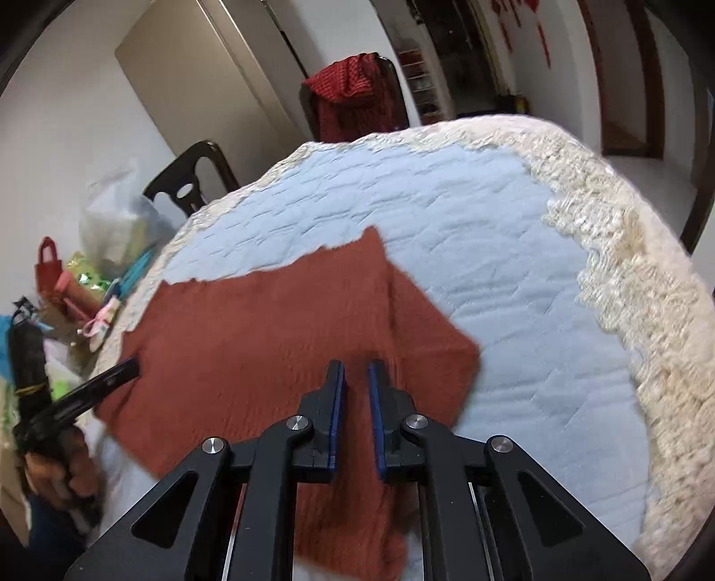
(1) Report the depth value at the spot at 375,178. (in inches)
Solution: 12.6 in
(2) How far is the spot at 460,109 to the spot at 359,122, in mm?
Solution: 2577 mm
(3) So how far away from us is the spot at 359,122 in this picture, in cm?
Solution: 78.7 cm
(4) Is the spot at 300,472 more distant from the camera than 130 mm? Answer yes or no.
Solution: no
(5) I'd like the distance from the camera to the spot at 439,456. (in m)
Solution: 0.063 m
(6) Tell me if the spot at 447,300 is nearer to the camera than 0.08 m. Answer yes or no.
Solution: no
